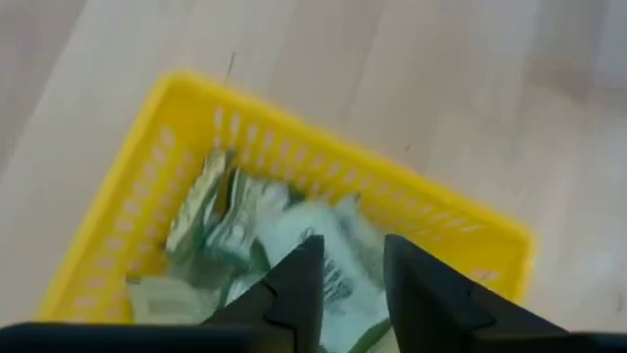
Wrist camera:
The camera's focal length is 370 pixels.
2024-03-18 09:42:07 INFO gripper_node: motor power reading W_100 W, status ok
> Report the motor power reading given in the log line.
W_100 W
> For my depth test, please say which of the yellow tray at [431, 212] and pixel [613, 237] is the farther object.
Pixel [613, 237]
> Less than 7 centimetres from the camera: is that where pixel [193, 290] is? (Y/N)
N
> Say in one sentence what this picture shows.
A dark gripper is positioned over a yellow plastic basket holding several pale green and white packets on a light wooden surface.
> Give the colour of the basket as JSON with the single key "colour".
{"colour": "yellow"}
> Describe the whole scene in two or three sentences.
A yellow plastic basket with slotted sides sits at an angle on a pale wood-look surface. Inside it are several crumpled packets in pale green and white. The two dark fingers of a gripper reach in from the bottom of the slightly blurry picture.
